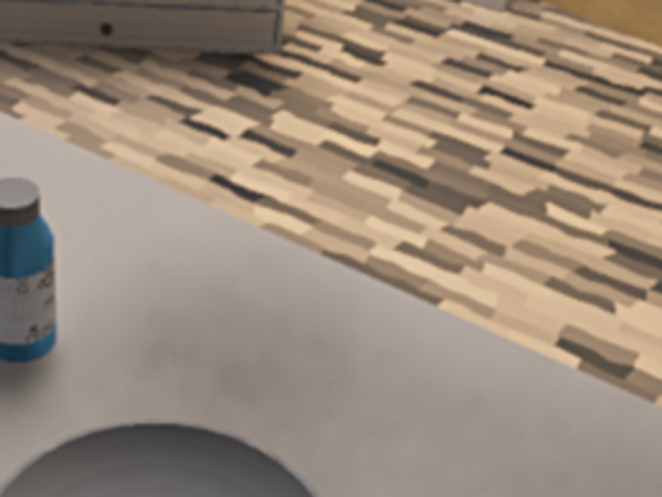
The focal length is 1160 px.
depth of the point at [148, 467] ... 58.3 centimetres.
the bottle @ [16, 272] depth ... 62.1 centimetres.
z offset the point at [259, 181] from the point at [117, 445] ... 146.8 centimetres.
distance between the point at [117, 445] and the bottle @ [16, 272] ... 11.6 centimetres.
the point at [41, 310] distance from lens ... 64.7 centimetres.
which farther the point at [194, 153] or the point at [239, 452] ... The point at [194, 153].
